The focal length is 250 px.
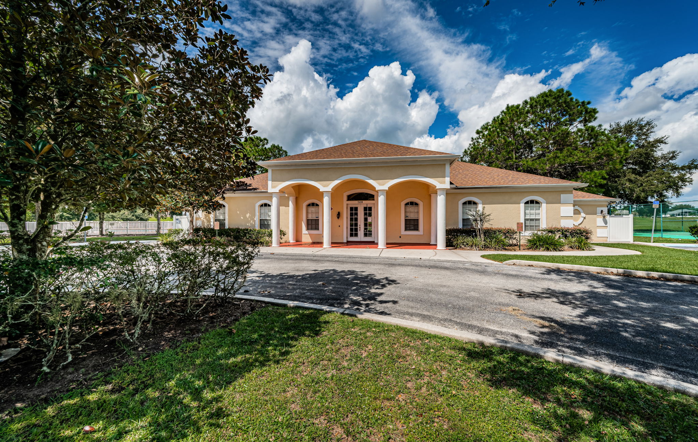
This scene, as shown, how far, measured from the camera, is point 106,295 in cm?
309

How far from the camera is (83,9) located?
287 cm

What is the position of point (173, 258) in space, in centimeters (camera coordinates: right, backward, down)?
(-268, -389, 57)

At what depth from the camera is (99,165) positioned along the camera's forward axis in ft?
8.90

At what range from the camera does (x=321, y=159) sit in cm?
1353

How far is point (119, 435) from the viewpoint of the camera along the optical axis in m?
1.94

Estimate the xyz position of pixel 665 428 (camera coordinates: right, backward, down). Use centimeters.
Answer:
(257, -207, 168)

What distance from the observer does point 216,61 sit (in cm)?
375

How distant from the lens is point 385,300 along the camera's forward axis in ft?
17.0

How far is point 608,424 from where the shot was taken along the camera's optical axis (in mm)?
2094

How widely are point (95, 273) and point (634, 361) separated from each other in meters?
6.52

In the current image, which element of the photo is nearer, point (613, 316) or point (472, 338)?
point (472, 338)

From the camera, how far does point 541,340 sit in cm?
357

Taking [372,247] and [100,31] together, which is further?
[372,247]

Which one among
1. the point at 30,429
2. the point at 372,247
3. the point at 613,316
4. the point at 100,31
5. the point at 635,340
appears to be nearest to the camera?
the point at 30,429

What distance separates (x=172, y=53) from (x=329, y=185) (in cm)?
1039

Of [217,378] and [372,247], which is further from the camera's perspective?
[372,247]

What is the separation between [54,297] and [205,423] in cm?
220

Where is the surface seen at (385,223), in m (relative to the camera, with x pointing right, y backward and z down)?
(2.16, -14.92, 0.14)

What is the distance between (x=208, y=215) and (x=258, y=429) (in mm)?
18955

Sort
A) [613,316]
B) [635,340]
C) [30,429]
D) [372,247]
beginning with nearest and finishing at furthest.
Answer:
[30,429] → [635,340] → [613,316] → [372,247]

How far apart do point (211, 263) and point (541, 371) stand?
188 inches

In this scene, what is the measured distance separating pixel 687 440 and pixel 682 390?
85cm
